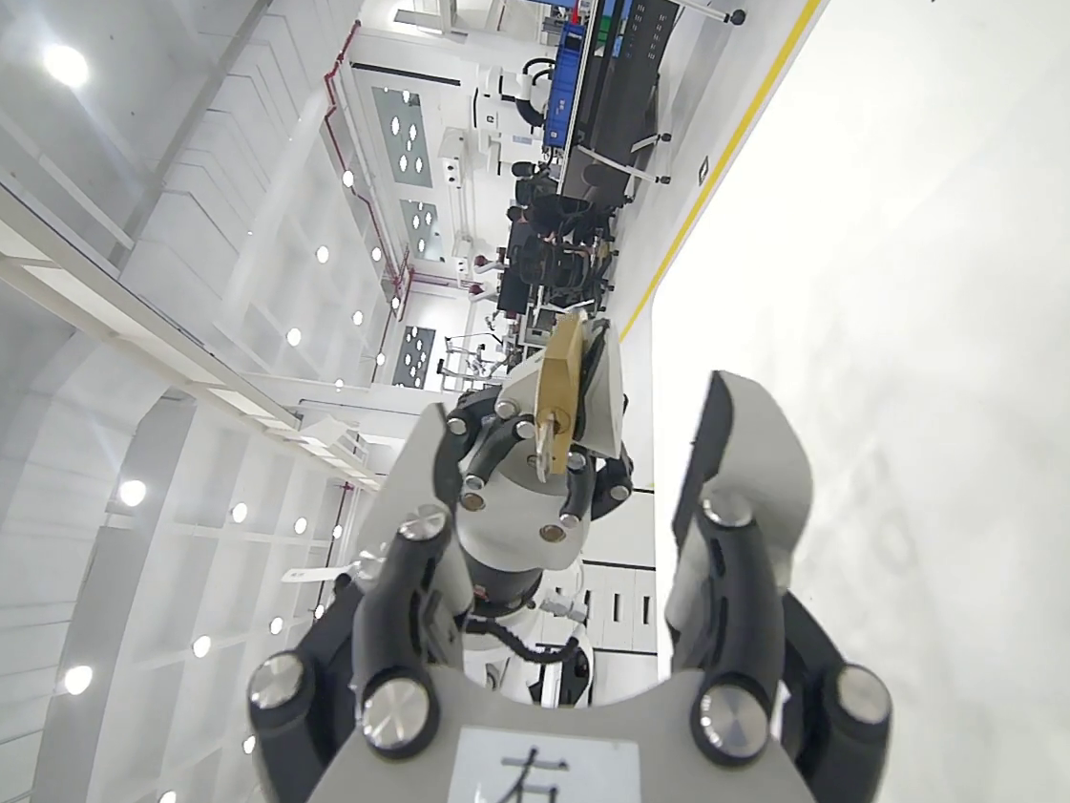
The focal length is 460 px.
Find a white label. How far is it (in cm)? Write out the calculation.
Location: (518, 790)
Edge pixels: (450, 784), (640, 802)
Size in pixels = √((640 - 450)² + (802 - 784)²) = 191 px
Physical size ≈ 2.2 cm
Depth = focal length × physical size / size in pixels = 460 × 2.2 / 191 = 5.3 cm
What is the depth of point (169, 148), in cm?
339.9
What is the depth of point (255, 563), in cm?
499.6
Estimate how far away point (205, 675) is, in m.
4.156
